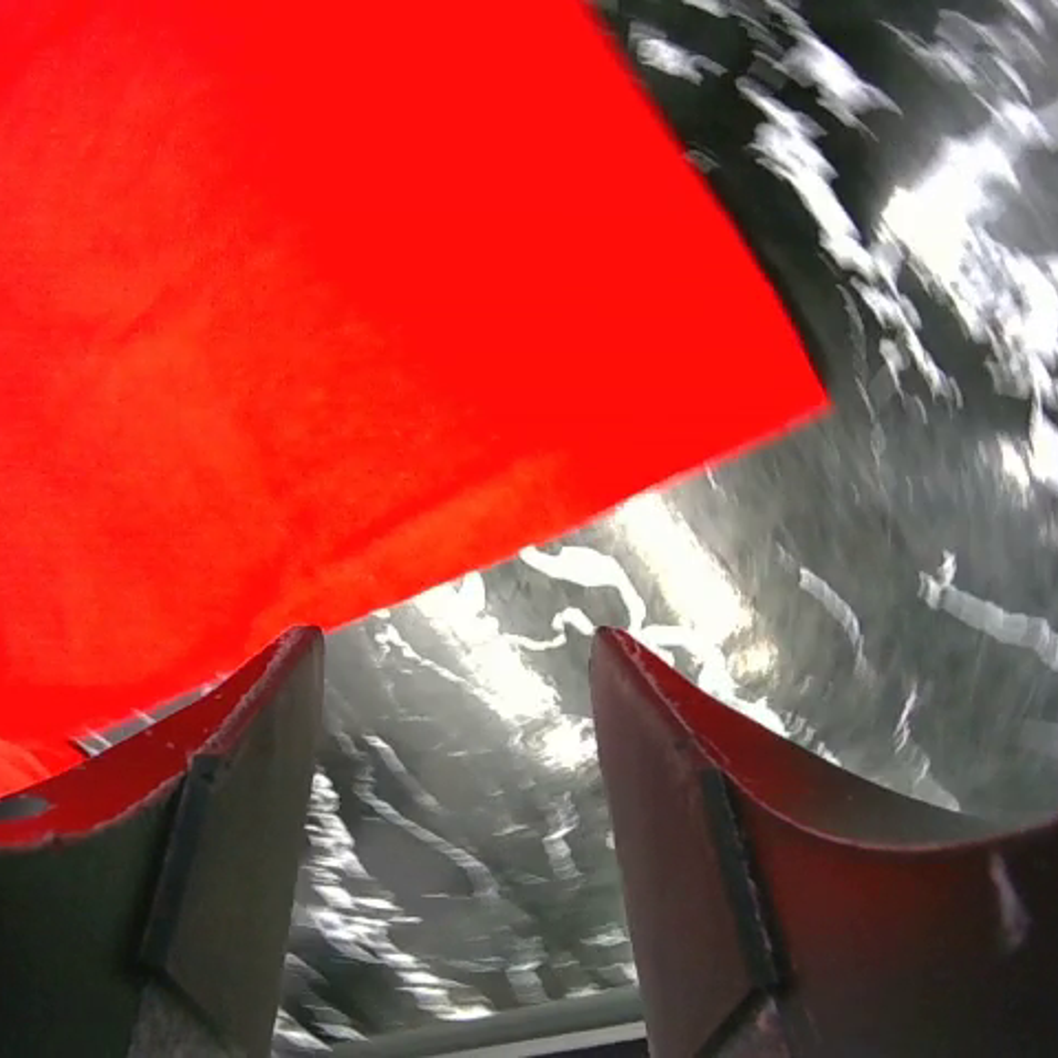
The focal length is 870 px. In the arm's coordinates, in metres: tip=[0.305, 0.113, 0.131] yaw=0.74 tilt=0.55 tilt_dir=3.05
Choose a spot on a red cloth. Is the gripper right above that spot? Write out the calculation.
Red cloth: at (188, 329)
Spot straight below the gripper: (616, 427)
Offset right in the picture ≈ -0.142 m
Offset up in the picture ≈ 0.018 m
Picture right, in the arm's axes = (cos(yaw), sin(yaw)) = (cos(0.74), sin(0.74)) = (0.738, 0.674)
Picture up, in the arm's axes = (-sin(yaw), cos(yaw)) = (-0.674, 0.738)
Move = offset right · picture right + offset up · picture up = -0.142 · (0.738, 0.674) + 0.018 · (-0.674, 0.738) = (-0.117, -0.082) m
Target = tip + move = (0.305, 0.113) + (-0.117, -0.082) = (0.188, 0.031) m
Distance to move = √((-0.117)² + (-0.082)²) = 0.143 m
Lined up (within 0.02 m)? 0.143 ≥ 0.02, so no
